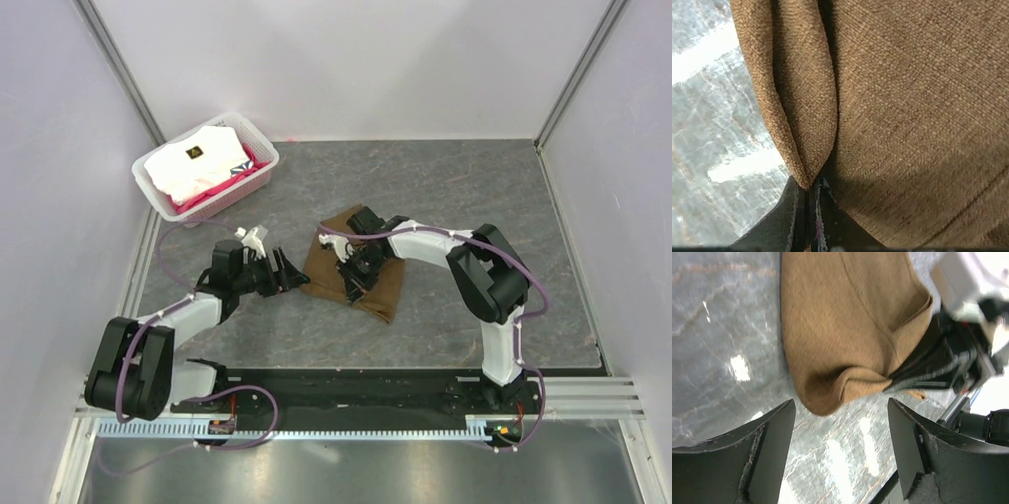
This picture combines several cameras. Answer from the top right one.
Q: How far should I advance the hand so its fingertips are level with the napkin at pixel <948, 58>?
A: 0.5 centimetres.
Q: Which way should I jog the tool to line it up with the napkin at pixel <948, 58>, left or right?
A: Pretty sure it's right.
